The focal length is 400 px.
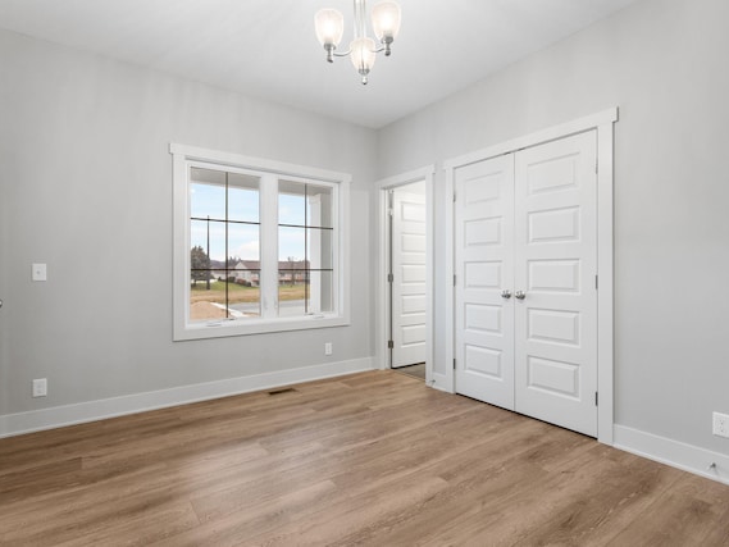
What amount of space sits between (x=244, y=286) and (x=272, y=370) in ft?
2.93

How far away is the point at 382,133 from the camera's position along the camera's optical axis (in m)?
4.76

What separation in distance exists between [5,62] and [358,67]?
265cm

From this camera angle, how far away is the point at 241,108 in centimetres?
387

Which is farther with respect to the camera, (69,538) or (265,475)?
(265,475)

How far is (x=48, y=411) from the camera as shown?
296 cm

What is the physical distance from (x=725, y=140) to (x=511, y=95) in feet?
5.09

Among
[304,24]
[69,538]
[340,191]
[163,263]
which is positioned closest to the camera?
[69,538]

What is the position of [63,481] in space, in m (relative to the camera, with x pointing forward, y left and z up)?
(2.22, 1.66, -1.14)

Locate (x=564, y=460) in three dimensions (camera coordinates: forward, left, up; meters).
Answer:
(2.47, -1.22, -1.15)

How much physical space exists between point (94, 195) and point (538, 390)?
380 cm

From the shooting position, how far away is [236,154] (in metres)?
3.83

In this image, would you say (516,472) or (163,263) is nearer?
(516,472)

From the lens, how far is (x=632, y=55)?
2.59m

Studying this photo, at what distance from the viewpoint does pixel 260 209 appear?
13.4ft

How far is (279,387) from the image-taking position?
13.1 ft

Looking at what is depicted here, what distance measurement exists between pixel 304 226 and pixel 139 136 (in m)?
1.75

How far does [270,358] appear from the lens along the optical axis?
4.04 meters

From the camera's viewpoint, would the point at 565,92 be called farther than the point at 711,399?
Yes

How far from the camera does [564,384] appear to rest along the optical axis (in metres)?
2.97

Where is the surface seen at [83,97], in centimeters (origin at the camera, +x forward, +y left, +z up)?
(312, 217, 136)

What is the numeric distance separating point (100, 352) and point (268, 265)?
161 cm

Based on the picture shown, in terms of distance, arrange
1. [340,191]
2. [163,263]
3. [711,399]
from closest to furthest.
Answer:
1. [711,399]
2. [163,263]
3. [340,191]
